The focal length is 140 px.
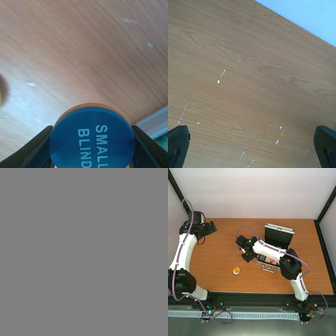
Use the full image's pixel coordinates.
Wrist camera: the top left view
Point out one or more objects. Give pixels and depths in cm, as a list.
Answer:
- round blue disc [91, 138]: 7.4 cm

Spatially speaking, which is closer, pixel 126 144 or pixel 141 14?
pixel 126 144

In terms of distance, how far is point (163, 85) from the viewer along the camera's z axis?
0.518 feet

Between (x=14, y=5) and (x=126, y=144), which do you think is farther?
(x=14, y=5)

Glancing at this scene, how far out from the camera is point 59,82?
152 millimetres

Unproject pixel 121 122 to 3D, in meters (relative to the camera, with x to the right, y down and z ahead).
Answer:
(0.020, 0.021, 0.073)

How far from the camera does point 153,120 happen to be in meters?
0.151

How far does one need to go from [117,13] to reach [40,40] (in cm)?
8.3

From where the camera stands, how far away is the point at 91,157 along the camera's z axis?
0.250ft

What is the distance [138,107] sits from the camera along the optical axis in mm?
163

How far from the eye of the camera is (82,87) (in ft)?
0.507

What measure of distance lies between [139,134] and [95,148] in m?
0.026

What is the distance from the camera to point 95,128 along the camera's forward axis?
7.3 centimetres

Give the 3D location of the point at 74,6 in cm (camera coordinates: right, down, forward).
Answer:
(-1.0, -7.6, 13.5)

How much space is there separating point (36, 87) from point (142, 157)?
12.3 cm

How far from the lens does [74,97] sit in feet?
0.515

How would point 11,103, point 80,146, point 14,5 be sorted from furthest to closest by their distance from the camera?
1. point 11,103
2. point 14,5
3. point 80,146
